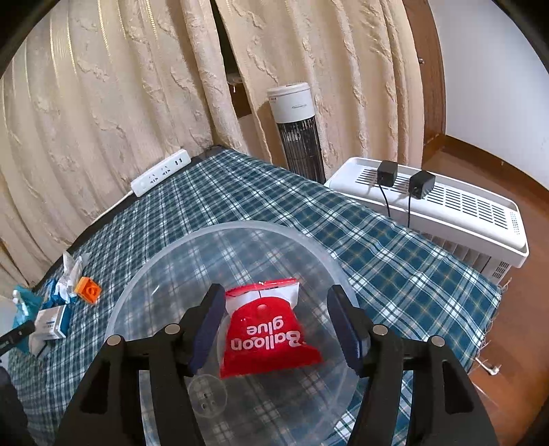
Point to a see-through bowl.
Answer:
(154, 274)

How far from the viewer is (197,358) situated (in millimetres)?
66

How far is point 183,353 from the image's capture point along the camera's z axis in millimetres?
64

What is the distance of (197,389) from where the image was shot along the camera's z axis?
0.409ft

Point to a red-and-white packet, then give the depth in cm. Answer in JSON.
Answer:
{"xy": [268, 329], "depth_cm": 13.2}

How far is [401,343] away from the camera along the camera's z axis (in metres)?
0.062

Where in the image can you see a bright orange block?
[88, 291]

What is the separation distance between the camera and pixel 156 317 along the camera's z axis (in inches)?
7.28

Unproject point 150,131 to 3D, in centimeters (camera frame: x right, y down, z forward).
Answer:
(-33.8, -27.3, 45.3)

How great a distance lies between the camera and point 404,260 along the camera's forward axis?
157 mm

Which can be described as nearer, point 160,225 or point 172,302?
point 172,302

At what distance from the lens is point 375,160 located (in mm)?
528

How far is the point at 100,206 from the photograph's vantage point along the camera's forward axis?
0.462 metres

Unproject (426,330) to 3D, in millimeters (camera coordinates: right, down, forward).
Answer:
(107, 69, 110)

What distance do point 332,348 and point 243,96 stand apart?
24.89 inches

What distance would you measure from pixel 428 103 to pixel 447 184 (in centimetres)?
151.4

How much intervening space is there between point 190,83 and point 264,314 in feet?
1.928

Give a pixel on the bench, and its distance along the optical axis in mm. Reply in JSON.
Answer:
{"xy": [394, 247], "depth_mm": 171}

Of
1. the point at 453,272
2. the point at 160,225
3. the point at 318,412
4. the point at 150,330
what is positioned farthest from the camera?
the point at 160,225

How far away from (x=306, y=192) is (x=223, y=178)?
180 mm

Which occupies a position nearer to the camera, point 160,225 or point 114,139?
point 160,225
